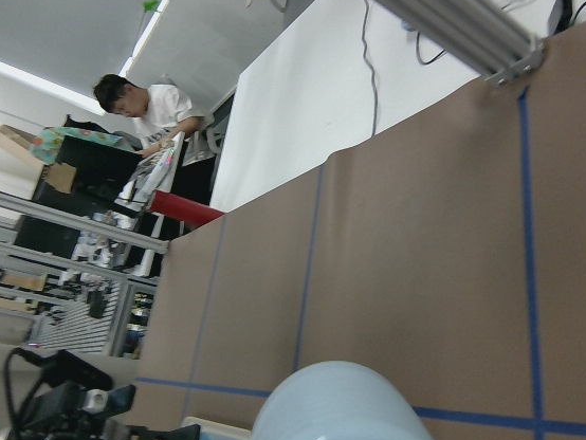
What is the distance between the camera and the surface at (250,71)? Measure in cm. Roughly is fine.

172 centimetres.

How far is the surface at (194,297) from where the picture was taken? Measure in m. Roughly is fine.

1.22 metres.

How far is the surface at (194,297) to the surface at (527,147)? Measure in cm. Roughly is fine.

90 centimetres.

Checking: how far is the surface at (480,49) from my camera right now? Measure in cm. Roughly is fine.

53 centimetres.

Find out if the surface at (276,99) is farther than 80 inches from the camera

No.

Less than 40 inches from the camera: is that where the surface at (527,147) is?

Yes.

